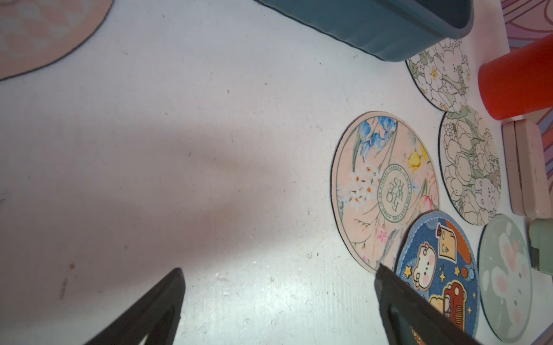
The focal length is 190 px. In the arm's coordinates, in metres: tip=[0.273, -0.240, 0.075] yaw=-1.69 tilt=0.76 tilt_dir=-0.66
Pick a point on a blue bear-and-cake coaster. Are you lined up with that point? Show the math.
Blue bear-and-cake coaster: at (436, 262)
Spot straight below the gripper: (242, 251)
Offset right in the picture ≈ 0.244 m
Offset up in the picture ≈ -0.036 m
Picture right, in the arm's axes = (cos(yaw), sin(yaw)) = (cos(-1.69), sin(-1.69)) = (-0.119, -0.993)
Picture up, in the arm's axes = (-sin(yaw), cos(yaw)) = (0.993, -0.119)
Move = offset right × picture right + offset up × picture up = 0.244 × (-0.119, -0.993) + (-0.036) × (0.993, -0.119) = (-0.065, -0.238) m
Goal = tip + move = (0.273, -0.240) + (-0.065, -0.238) = (0.208, -0.478) m
Distance to move = √((-0.065)² + (-0.238)²) = 0.247 m
Lined up (within 0.02 m)? 0.247 ≥ 0.02, so no
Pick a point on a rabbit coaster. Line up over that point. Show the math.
Rabbit coaster: at (504, 258)
Spot straight below the gripper: (242, 251)
Offset right in the picture ≈ 0.426 m
Offset up in the picture ≈ -0.050 m
Picture right, in the arm's axes = (cos(yaw), sin(yaw)) = (cos(-1.69), sin(-1.69)) = (-0.119, -0.993)
Picture up, in the arm's axes = (-sin(yaw), cos(yaw)) = (0.993, -0.119)
Move = offset right × picture right + offset up × picture up = 0.426 × (-0.119, -0.993) + (-0.050) × (0.993, -0.119) = (-0.100, -0.417) m
Goal = tip + move = (0.273, -0.240) + (-0.100, -0.417) = (0.173, -0.657) m
Distance to move = √((-0.100)² + (-0.417)²) = 0.429 m
Lined up before the move (within 0.02 m)? 0.429 ≥ 0.02, so no
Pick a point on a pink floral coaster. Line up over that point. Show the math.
Pink floral coaster: at (383, 183)
Spot straight below the gripper: (242, 251)
Offset right in the picture ≈ 0.160 m
Offset up in the picture ≈ 0.053 m
Picture right, in the arm's axes = (cos(yaw), sin(yaw)) = (cos(-1.69), sin(-1.69)) = (-0.119, -0.993)
Picture up, in the arm's axes = (-sin(yaw), cos(yaw)) = (0.993, -0.119)
Move = offset right × picture right + offset up × picture up = 0.160 × (-0.119, -0.993) + 0.053 × (0.993, -0.119) = (0.034, -0.165) m
Goal = tip + move = (0.273, -0.240) + (0.034, -0.165) = (0.307, -0.405) m
Distance to move = √(0.034² + (-0.165)²) = 0.168 m
Lined up before the move (within 0.02 m)? 0.168 ≥ 0.02, so no
